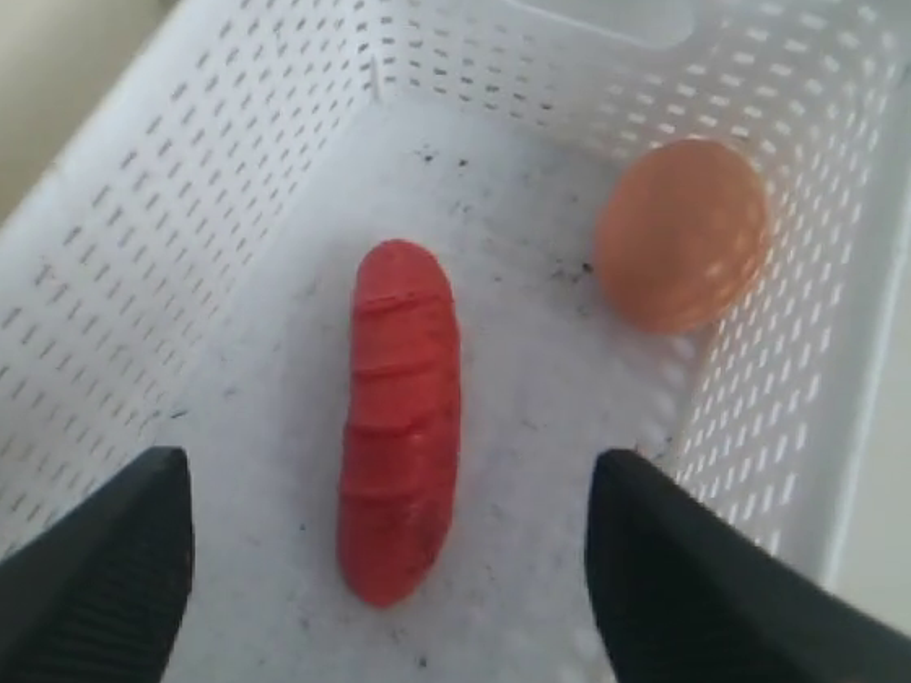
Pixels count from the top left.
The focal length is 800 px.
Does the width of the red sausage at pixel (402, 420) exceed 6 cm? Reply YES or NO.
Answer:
NO
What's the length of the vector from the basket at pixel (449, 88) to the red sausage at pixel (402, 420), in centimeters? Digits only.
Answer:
11.4
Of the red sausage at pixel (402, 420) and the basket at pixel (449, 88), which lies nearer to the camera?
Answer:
red sausage
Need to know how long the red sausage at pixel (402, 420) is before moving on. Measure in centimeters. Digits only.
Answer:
9.0
